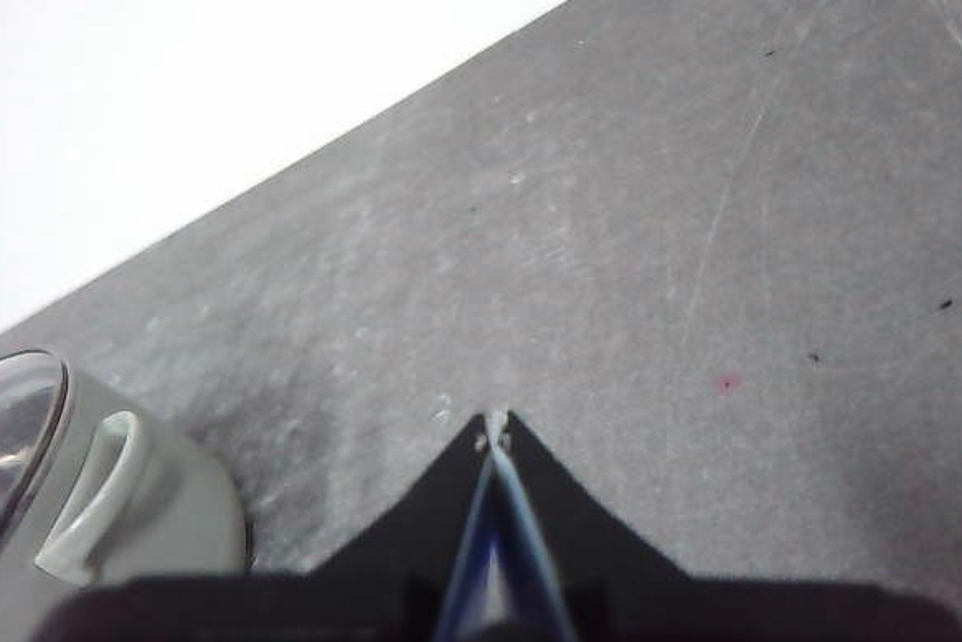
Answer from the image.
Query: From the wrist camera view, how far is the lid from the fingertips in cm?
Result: 39.5 centimetres
